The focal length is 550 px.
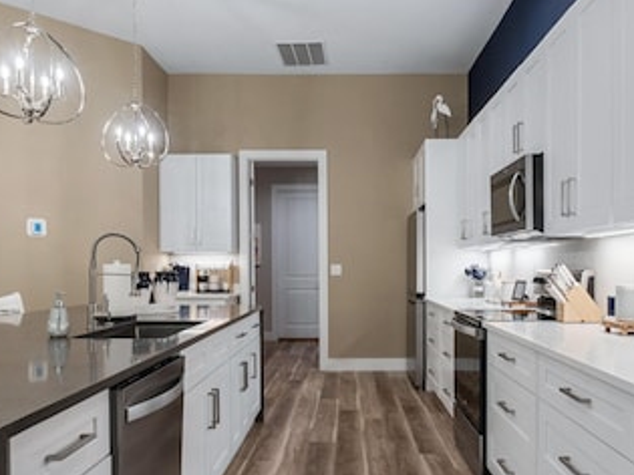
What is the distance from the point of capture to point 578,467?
165cm

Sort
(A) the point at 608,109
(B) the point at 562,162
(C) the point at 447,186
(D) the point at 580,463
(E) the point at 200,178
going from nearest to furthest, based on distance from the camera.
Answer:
(D) the point at 580,463, (A) the point at 608,109, (B) the point at 562,162, (C) the point at 447,186, (E) the point at 200,178

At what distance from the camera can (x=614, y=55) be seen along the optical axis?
2119 millimetres

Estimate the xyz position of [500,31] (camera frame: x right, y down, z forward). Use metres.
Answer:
(1.60, -1.76, 4.81)

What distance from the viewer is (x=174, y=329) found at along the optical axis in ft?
8.90

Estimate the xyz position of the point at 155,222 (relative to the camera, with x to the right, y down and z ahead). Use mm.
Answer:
(-1638, -132, 5855)

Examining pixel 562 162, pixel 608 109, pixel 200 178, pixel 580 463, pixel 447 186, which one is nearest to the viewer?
pixel 580 463

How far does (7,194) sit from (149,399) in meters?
3.88

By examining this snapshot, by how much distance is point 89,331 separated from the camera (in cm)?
244

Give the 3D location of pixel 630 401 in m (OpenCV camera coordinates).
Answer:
(0.82, 0.43, 1.35)

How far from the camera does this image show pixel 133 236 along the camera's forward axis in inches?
215

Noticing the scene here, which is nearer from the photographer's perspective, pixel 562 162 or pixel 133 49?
pixel 562 162

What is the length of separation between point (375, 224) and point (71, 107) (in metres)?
3.14

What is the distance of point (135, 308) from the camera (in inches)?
115

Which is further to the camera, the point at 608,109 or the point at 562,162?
the point at 562,162

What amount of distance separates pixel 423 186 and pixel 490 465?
2921 millimetres

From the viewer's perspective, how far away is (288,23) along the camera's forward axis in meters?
4.96

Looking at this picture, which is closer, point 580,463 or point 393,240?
point 580,463

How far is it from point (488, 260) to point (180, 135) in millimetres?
3547

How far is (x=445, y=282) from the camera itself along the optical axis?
16.4 ft

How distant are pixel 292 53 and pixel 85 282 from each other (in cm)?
295

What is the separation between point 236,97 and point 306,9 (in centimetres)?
176

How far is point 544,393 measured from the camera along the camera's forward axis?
1.96 meters
